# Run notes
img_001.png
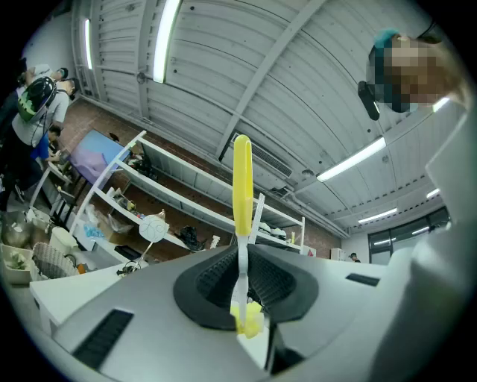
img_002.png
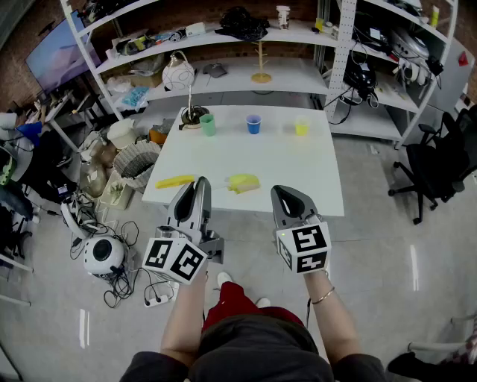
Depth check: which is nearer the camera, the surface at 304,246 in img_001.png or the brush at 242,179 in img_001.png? the brush at 242,179 in img_001.png
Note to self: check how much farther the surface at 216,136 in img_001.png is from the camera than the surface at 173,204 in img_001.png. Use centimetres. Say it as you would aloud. fifty-five centimetres
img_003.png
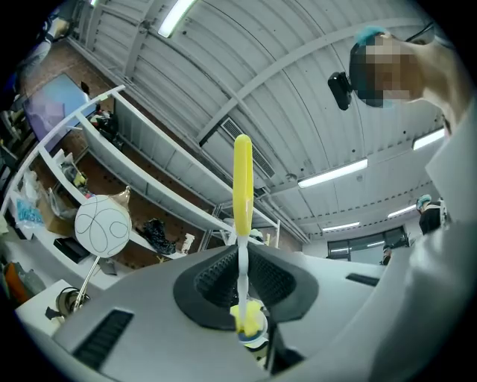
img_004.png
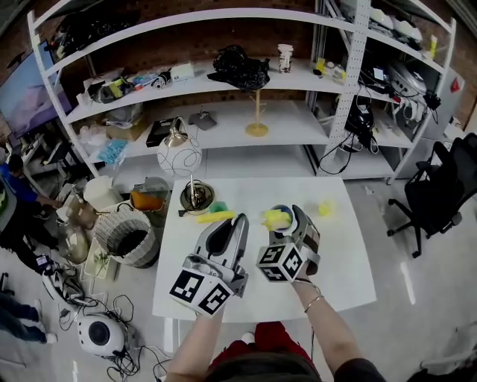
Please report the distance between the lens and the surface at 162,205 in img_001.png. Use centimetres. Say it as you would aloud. one hundred sixty-two centimetres
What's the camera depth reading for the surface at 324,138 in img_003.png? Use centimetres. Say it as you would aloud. one hundred fifty-one centimetres
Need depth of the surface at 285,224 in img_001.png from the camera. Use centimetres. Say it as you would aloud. two hundred eight centimetres
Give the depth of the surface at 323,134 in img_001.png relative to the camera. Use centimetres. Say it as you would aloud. one hundred forty-seven centimetres
